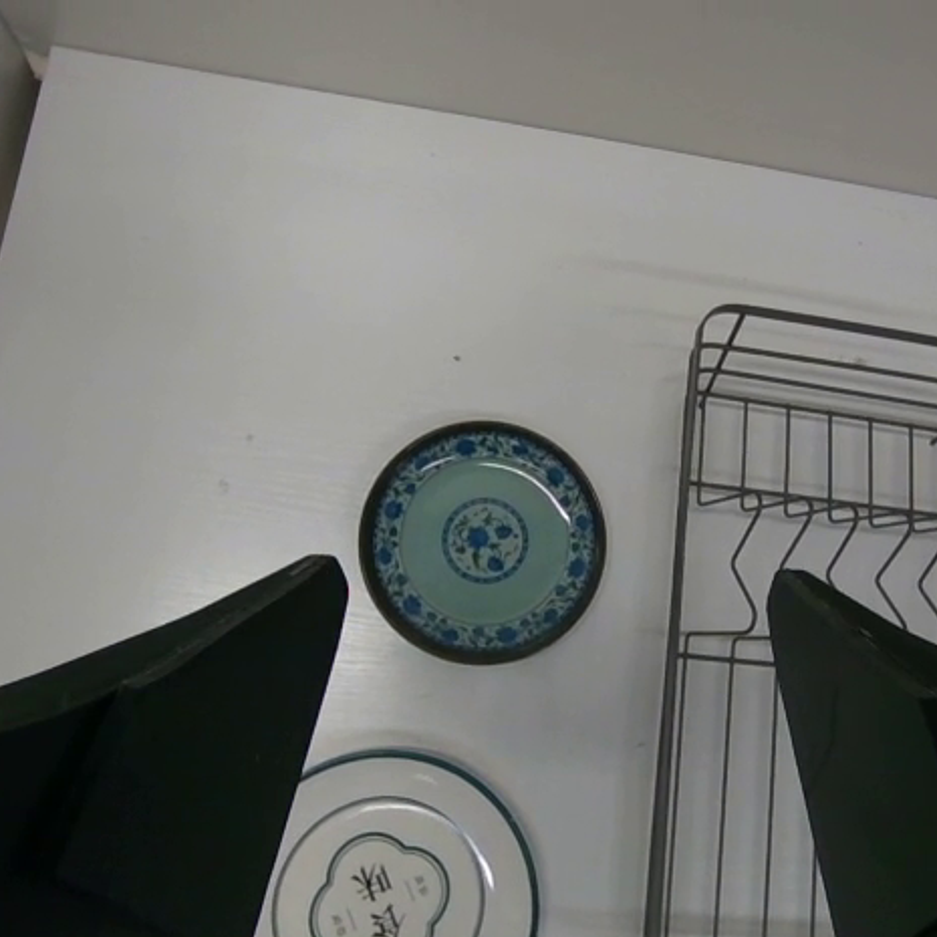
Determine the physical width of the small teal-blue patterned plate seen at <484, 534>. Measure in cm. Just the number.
15.0
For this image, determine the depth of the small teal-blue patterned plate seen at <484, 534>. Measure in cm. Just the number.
50.0
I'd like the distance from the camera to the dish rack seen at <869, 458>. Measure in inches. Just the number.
21.9
